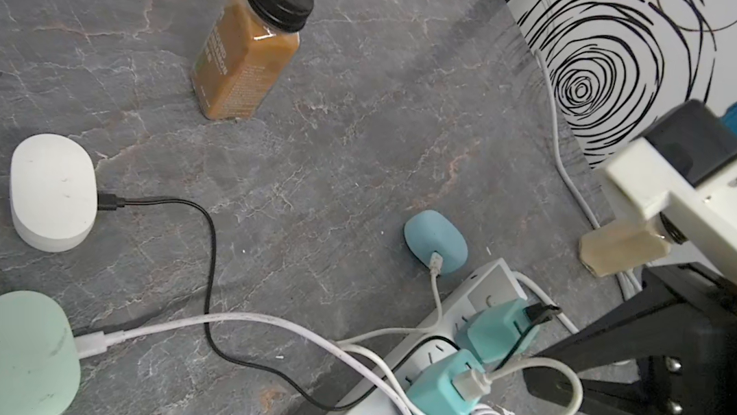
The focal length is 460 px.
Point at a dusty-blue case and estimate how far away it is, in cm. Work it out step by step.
Location: (435, 242)
Edges: (410, 217), (461, 267)
Size in the image = √((461 − 410)² + (267 − 217)²) = 71 px
Real size ≈ 6.2 cm
Depth = focal length × real size / size in the image = 460 × 6.2 / 71 = 40.2 cm
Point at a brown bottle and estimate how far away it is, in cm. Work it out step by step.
Location: (247, 51)
Edges: (214, 24), (291, 60)
Size in the image = √((291 − 214)² + (60 − 24)²) = 85 px
Real size ≈ 5.4 cm
Depth = focal length × real size / size in the image = 460 × 5.4 / 85 = 29.2 cm
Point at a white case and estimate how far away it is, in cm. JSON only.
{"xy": [52, 191], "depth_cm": 24.1}
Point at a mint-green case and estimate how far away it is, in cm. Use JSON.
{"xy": [24, 358], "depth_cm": 20.8}
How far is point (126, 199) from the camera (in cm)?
28.7
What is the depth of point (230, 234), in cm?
32.0
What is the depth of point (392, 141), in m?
0.458
